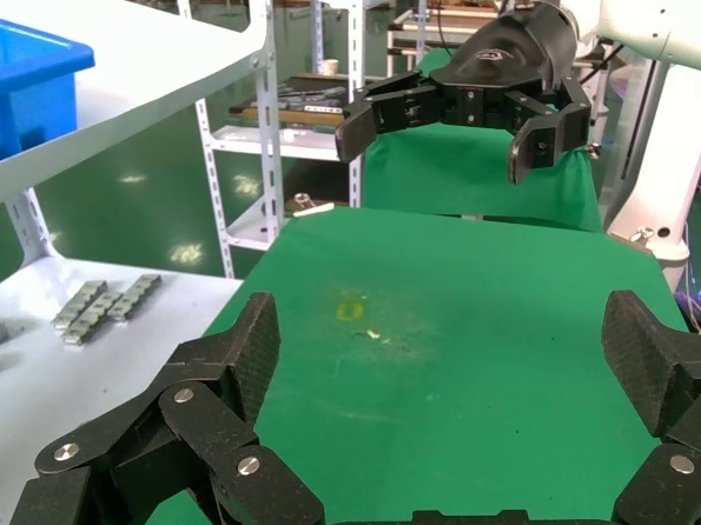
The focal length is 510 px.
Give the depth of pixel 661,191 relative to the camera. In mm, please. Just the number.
1565
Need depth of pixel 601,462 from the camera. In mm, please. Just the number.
437
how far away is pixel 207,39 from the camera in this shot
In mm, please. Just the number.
672
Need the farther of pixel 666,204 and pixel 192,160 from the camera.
pixel 192,160
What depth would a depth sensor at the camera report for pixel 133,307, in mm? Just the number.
794
